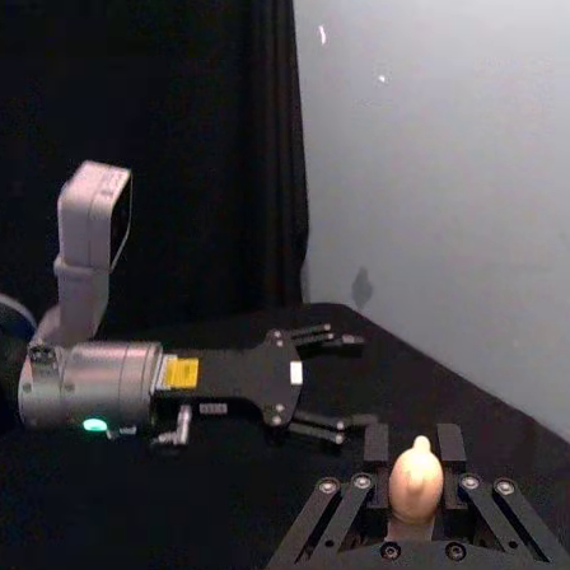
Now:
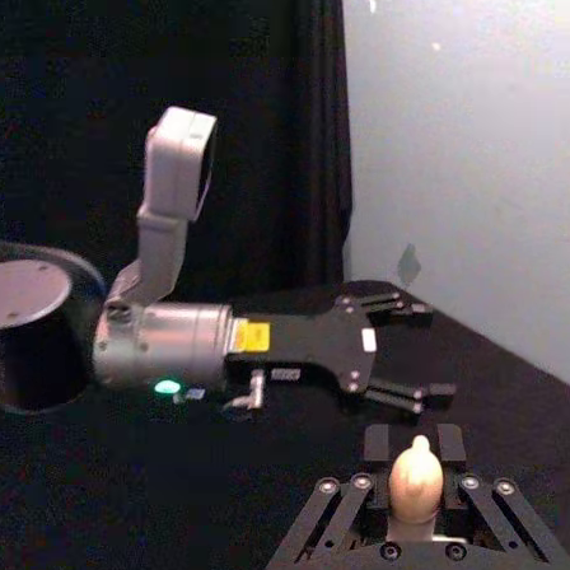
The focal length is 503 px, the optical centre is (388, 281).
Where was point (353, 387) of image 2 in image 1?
[276, 420]
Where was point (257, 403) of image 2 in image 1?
[183, 439]
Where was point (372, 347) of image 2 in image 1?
[298, 380]
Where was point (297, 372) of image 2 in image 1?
[224, 406]
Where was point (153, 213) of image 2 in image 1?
[68, 263]
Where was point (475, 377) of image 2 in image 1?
[418, 398]
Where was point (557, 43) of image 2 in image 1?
[487, 81]
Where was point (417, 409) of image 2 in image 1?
[339, 439]
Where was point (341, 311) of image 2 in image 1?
[271, 344]
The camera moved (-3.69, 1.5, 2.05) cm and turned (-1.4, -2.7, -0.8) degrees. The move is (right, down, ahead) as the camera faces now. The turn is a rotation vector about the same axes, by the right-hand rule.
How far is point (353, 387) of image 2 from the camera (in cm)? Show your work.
Match in image 1: (276, 420)
Lens distortion: small
Corrected for the turn = (276, 420) rotated by (1.4, 2.7, 0.8) degrees = (299, 404)
Shift in x = 299 - 353 = -54 px
Pixels from centre = 299 - 388 = -89 px
Depth = (focal length · move right - pixels from centre · move ahead) / shift = (503 · (-3.69) - (-89) · 2.05) / (-54) = (-1856.07 - (-182.45)) / (-54) = -1673.62 / (-54) = 31.0 cm
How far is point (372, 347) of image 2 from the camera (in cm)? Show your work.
Match in image 1: (298, 380)
Lens distortion: small
Corrected for the turn = (298, 380) rotated by (1.4, 2.7, 0.8) degrees = (321, 366)
Shift in x = 321 - 372 = -51 px
Pixels from centre = 321 - 388 = -67 px
Depth = (focal length · move right - pixels from centre · move ahead) / shift = (503 · (-3.69) - (-67) · 2.05) / (-51) = (-1856.07 - (-137.35)) / (-51) = -1718.72 / (-51) = 33.7 cm
